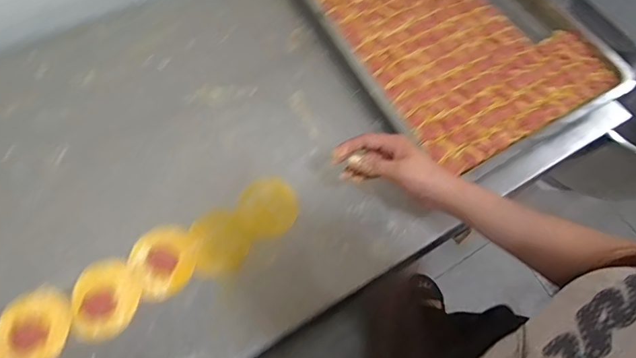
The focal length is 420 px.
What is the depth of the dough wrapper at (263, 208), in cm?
59.8
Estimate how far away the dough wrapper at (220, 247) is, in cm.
57.6
